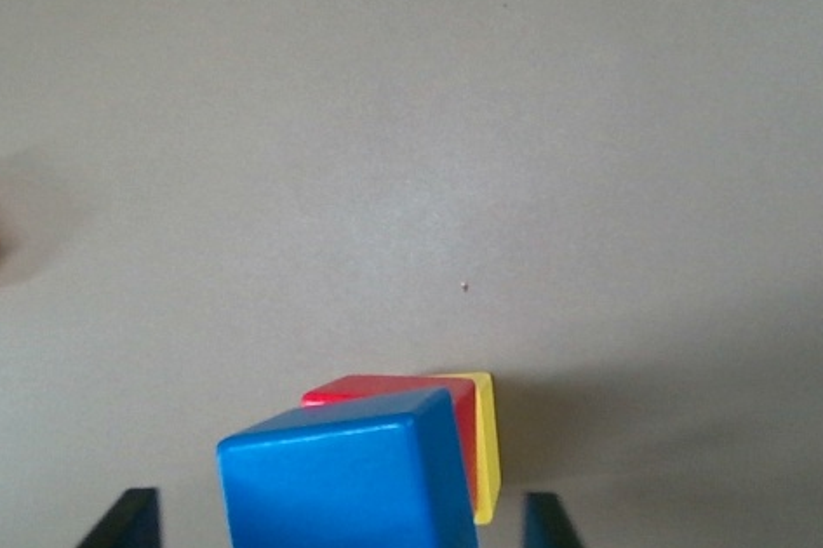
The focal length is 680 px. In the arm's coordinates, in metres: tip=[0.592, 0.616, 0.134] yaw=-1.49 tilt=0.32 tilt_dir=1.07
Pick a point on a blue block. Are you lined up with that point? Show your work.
Blue block: at (348, 501)
Spot straight below the gripper: (349, 513)
Error right in the picture ≈ 0.004 m
Error up in the picture ≈ 0.007 m
Picture right, in the arm's axes = (cos(yaw), sin(yaw)) = (cos(-1.49), sin(-1.49)) = (0.081, -0.997)
Picture up, in the arm's axes = (-sin(yaw), cos(yaw)) = (0.997, 0.081)
Move = error right · picture right + error up · picture up = 0.004 · (0.081, -0.997) + 0.007 · (0.997, 0.081) = (0.007, -0.003) m
Goal = tip + move = (0.592, 0.616) + (0.007, -0.003) = (0.599, 0.613) m
Distance to move = √(0.007² + (-0.003)²) = 0.008 m
Lined up (within 0.02 m)? 0.008 < 0.02, so yes
